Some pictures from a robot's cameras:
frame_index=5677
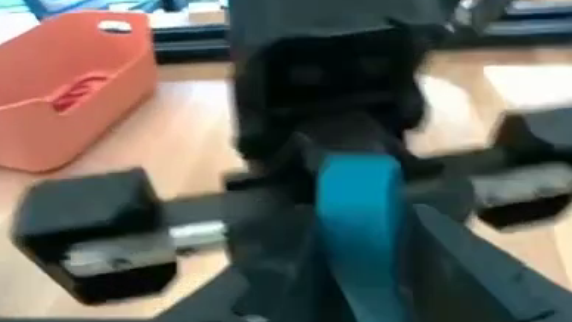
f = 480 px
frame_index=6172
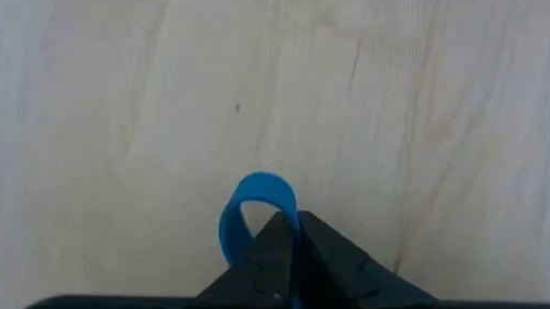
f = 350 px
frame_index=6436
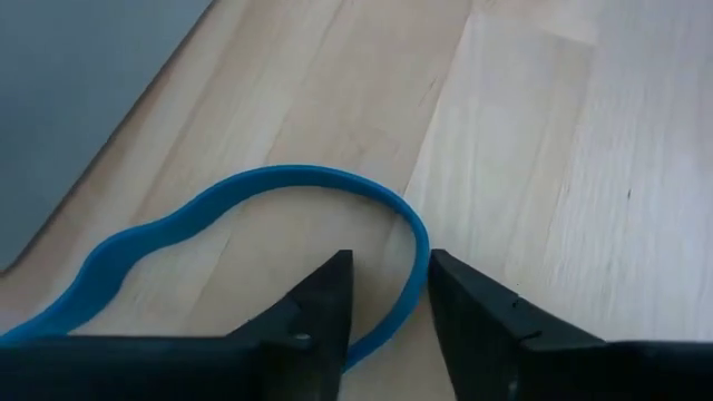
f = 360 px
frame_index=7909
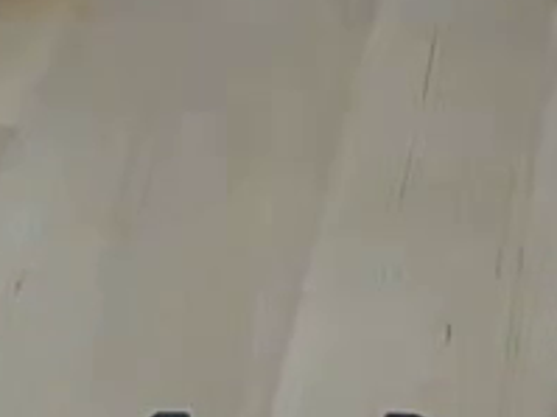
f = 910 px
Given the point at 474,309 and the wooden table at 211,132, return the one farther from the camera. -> The wooden table at 211,132.
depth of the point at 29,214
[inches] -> Around 9.2 inches.
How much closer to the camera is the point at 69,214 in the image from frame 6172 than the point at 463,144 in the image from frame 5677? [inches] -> 10.4 inches.
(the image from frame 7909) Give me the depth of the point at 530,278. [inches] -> Around 8.0 inches.
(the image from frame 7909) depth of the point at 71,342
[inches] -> Around 8.2 inches.
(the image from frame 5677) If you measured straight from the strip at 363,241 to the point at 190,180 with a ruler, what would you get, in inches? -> Around 12.6 inches.
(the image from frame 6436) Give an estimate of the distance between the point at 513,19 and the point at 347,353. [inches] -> Around 4.8 inches.
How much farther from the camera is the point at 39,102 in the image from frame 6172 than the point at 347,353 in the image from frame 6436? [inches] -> 1.1 inches.
